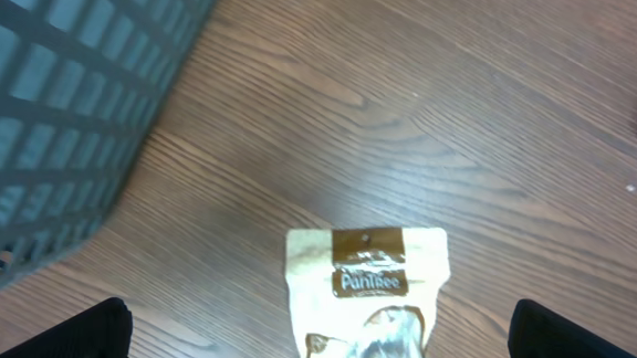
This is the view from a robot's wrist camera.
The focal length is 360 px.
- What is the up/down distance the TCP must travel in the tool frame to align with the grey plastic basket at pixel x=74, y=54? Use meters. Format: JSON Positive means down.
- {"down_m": -0.055}
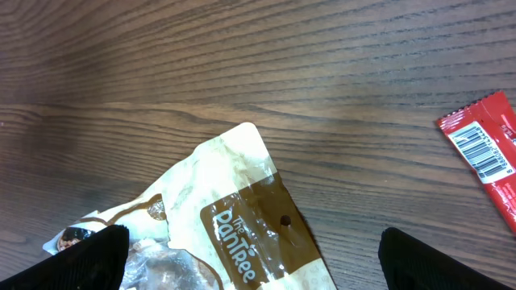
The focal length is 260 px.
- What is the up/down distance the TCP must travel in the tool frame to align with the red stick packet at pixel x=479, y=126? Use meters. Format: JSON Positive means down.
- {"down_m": -0.019}
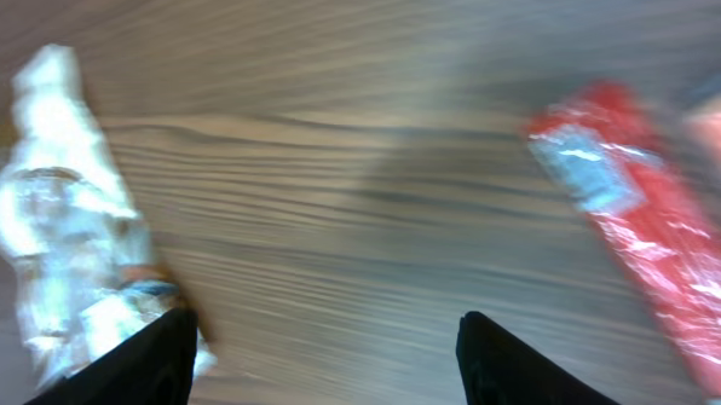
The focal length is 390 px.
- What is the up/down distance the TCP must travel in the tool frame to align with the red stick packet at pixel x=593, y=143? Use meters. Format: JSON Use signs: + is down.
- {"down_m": -0.024}
